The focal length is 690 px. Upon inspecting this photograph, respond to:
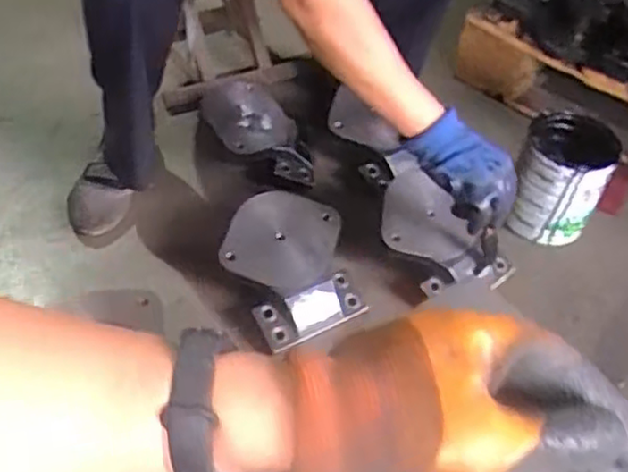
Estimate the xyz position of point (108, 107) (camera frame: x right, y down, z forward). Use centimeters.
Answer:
(-28.8, -18.0, 97.0)

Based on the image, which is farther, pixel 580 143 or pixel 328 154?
pixel 328 154

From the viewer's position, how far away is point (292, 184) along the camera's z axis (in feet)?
3.528

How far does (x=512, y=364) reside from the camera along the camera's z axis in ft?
0.915

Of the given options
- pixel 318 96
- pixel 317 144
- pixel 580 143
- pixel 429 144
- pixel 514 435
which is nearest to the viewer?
pixel 514 435

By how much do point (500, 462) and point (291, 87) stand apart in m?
1.074

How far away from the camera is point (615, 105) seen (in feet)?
3.759

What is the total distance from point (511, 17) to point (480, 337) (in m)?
1.001

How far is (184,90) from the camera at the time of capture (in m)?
1.198

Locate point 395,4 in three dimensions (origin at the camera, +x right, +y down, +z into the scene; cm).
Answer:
(12.0, -34.0, 102.3)

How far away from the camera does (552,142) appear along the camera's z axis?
1003 mm

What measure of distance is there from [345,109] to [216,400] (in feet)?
2.664

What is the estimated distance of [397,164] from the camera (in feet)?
3.488

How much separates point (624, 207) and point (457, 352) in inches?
35.69

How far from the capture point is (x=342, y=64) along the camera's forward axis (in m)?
0.768

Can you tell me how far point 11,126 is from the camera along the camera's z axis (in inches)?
45.62

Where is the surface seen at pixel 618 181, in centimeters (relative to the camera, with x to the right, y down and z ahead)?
(48.1, -8.7, 109.8)

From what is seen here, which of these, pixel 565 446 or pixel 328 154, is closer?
pixel 565 446

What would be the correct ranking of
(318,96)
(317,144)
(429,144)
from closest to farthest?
(429,144) → (317,144) → (318,96)

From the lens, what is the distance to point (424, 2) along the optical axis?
1001 mm

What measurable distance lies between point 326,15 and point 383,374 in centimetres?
52.6

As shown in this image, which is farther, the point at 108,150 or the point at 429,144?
the point at 108,150

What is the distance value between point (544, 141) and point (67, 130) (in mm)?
739
